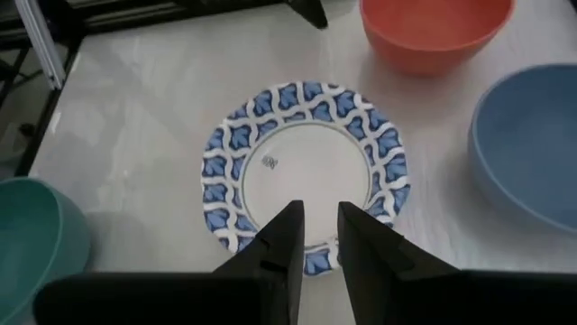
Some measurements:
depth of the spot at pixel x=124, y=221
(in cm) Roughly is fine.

34 cm

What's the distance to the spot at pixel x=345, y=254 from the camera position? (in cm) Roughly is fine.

9 cm

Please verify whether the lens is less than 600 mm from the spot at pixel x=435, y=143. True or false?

true

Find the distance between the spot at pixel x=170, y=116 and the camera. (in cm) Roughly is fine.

40 cm

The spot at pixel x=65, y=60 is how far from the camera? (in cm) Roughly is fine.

48 cm

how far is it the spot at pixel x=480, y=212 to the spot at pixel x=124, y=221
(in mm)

384 mm

